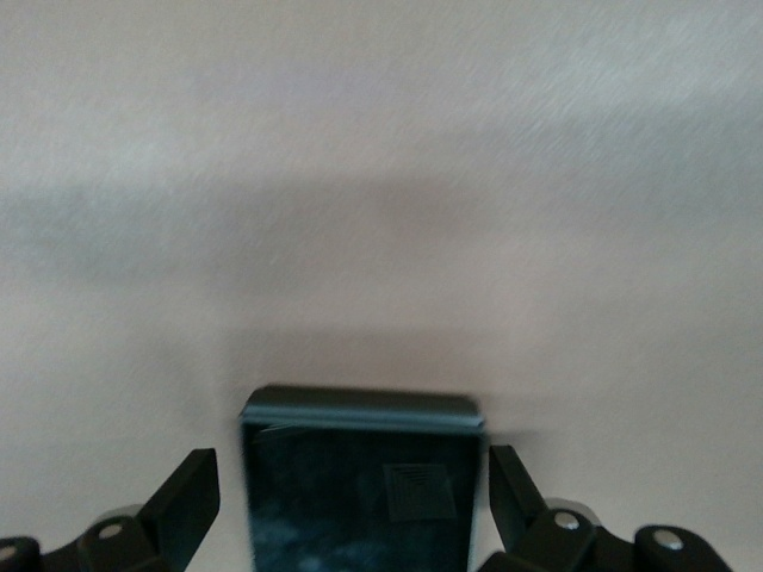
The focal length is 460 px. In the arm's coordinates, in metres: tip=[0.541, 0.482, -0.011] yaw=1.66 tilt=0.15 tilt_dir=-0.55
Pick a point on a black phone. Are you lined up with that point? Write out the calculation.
Black phone: at (364, 489)
Going straight down, the gripper lands at: (354, 455)
Gap right in the picture ≈ 0.007 m
Gap up in the picture ≈ 0.006 m, ignoring height (the point only appears below the landing spot because of the viewpoint)
Picture right, in the arm's axes = (cos(yaw), sin(yaw)) = (cos(1.66), sin(1.66)) = (-0.089, 0.996)
Picture up, in the arm's axes = (-sin(yaw), cos(yaw)) = (-0.996, -0.089)
Move = gap right · picture right + gap up · picture up = 0.007 · (-0.089, 0.996) + 0.006 · (-0.996, -0.089) = (-0.007, 0.006) m
Target = tip + move = (0.541, 0.482) + (-0.007, 0.006) = (0.534, 0.488) m
Length of the move = √((-0.007)² + 0.006²) = 0.009 m
Lined up (within 0.02 m)? 0.009 < 0.02, so yes
